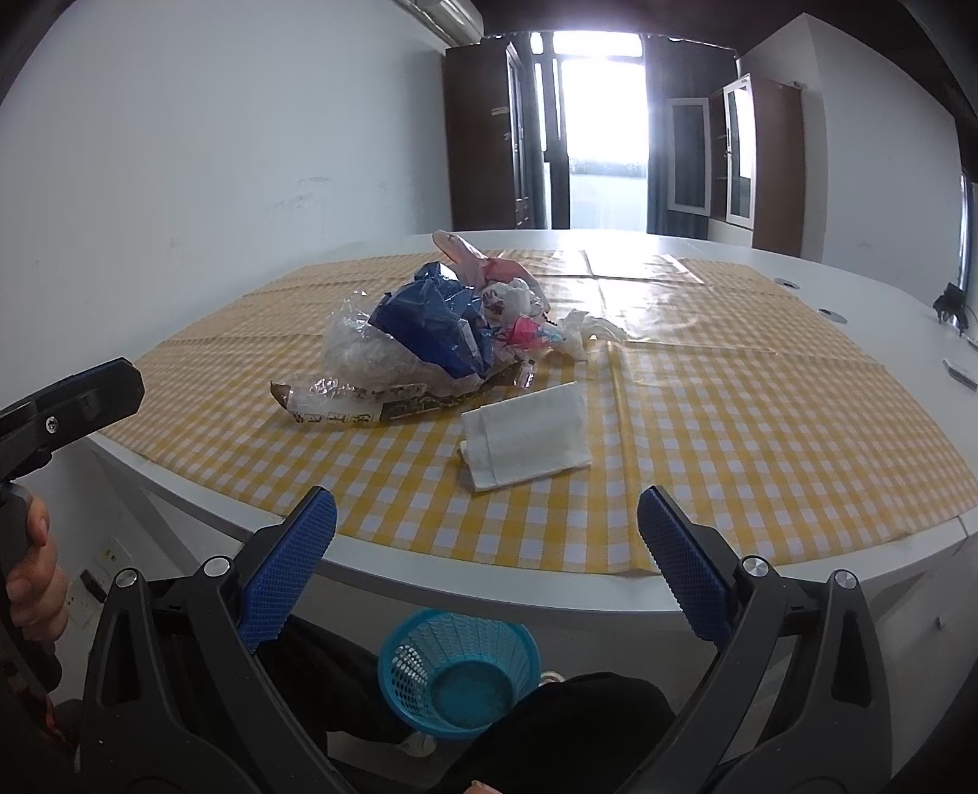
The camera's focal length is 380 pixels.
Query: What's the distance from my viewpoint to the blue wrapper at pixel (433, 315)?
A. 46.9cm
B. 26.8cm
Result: B
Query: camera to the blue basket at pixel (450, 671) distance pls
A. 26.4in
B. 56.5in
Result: A
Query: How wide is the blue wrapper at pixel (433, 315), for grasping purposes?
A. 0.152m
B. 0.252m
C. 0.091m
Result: C
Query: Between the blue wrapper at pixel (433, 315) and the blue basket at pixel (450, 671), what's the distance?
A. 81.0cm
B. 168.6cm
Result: A
